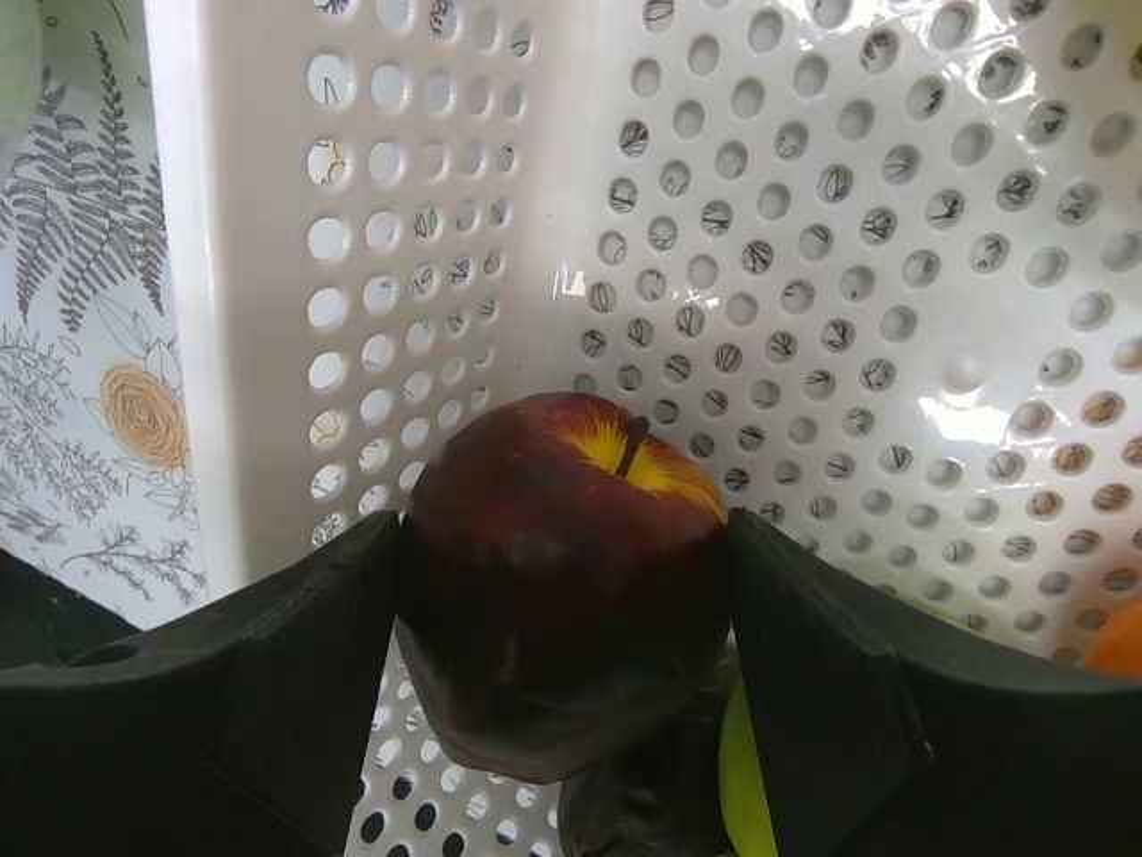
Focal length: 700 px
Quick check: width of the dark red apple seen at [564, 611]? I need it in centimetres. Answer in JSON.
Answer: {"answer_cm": 6.4}
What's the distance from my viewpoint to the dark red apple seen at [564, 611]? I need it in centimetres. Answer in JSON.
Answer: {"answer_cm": 12.1}
